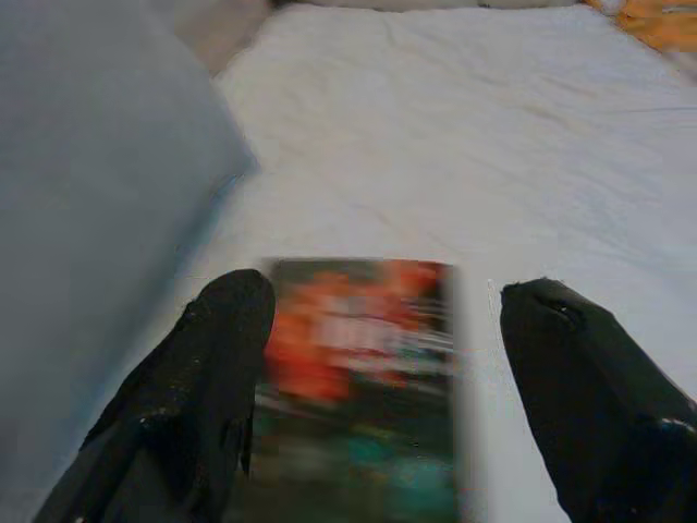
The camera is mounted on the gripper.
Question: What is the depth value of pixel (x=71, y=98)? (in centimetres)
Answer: 25.1

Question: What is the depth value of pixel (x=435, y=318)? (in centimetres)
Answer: 30.2

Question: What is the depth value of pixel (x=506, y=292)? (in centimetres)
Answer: 10.1

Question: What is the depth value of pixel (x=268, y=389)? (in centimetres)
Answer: 27.0

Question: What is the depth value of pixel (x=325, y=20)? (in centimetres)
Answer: 90.8

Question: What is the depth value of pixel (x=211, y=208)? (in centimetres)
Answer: 38.4

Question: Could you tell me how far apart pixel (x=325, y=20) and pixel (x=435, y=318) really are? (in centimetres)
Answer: 81.9

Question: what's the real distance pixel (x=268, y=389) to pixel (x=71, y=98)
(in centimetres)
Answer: 20.3

